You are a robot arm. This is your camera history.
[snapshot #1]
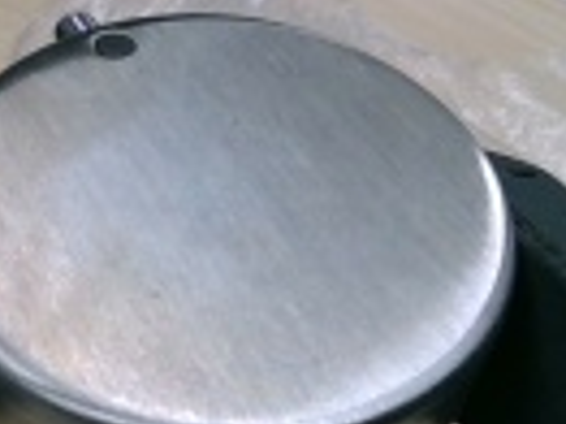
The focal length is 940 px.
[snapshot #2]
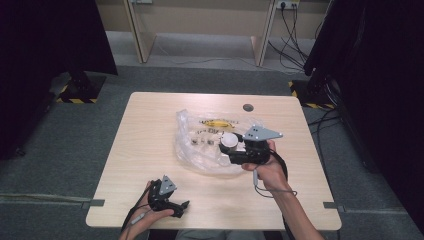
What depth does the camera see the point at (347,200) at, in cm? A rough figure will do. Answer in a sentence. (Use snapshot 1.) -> The scene depth at the point at (347,200) is 7 centimetres.
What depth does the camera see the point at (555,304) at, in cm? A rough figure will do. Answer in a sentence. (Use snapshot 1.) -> Looking through the camera, the point at (555,304) is about 8 centimetres away.
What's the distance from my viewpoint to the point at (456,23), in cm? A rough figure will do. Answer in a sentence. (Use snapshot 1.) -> The scene depth at the point at (456,23) is 50 centimetres.
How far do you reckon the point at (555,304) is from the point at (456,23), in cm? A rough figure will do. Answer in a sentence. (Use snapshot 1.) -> Going straight from the point at (555,304) to the point at (456,23) covers 44 centimetres.
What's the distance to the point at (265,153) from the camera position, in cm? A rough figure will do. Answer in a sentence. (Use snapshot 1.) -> From where the picture was taken, the point at (265,153) is about 8 centimetres away.
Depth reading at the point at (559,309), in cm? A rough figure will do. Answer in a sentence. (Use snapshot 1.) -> Along the camera's viewing axis, the point at (559,309) is 8 centimetres out.
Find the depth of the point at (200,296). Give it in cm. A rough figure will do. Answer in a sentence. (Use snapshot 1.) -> The depth of the point at (200,296) is 7 centimetres.
